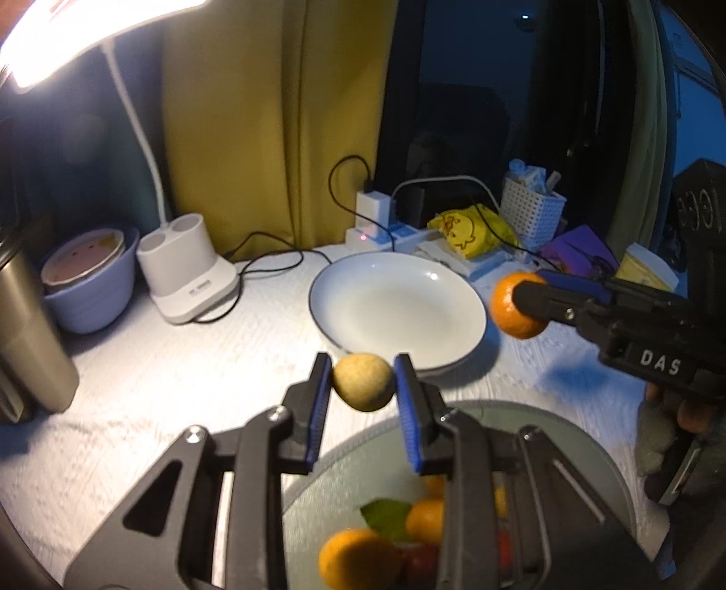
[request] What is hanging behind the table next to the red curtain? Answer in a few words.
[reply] The curtain is yellow, not red; a dark window is beside it.
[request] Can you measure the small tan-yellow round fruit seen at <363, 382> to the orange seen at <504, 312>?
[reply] Around 10.1 cm
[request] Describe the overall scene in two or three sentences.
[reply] Two black grippers are each holding a round item above a table with a white covering, where there is a pale dish with a dark rim and a greenish dish of fruit. Around them are a lit lamp, a metal flask, a blue bowl, charging cables and a white basket. A curtain and a dark window are in the background.
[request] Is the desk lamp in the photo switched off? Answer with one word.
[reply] No
